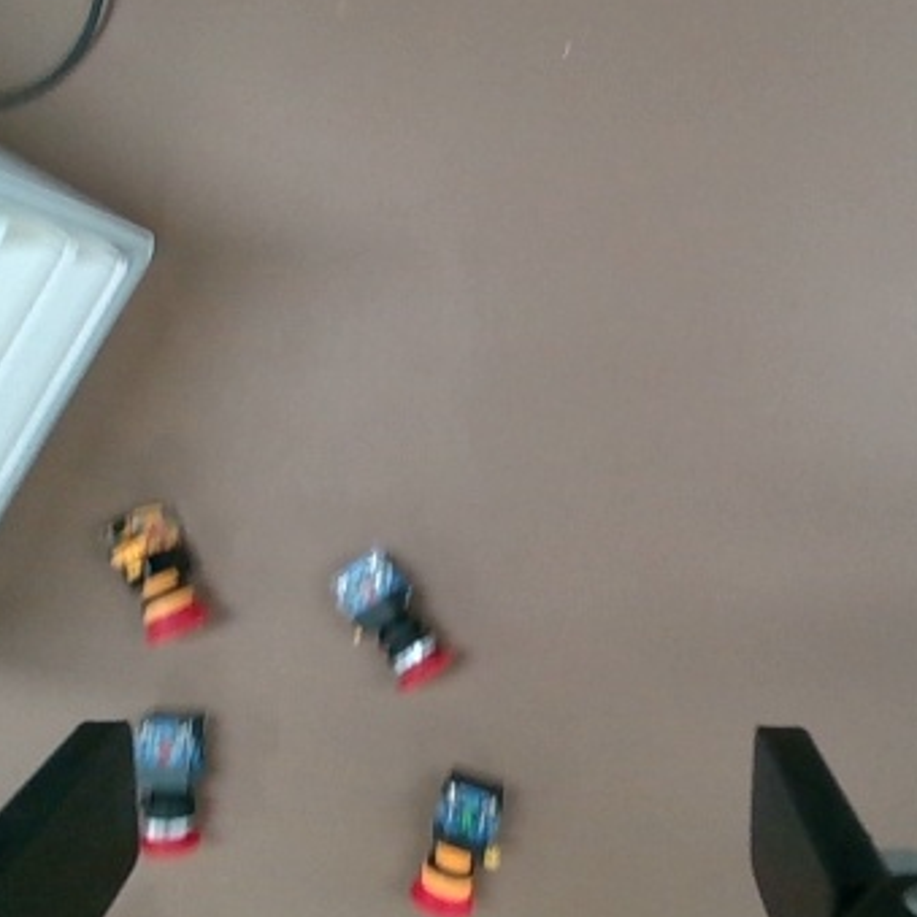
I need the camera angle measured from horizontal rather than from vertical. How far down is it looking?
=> ~84 deg
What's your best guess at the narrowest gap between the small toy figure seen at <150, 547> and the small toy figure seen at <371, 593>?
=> ~8 cm
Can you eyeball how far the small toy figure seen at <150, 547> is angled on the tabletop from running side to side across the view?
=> ~67 deg
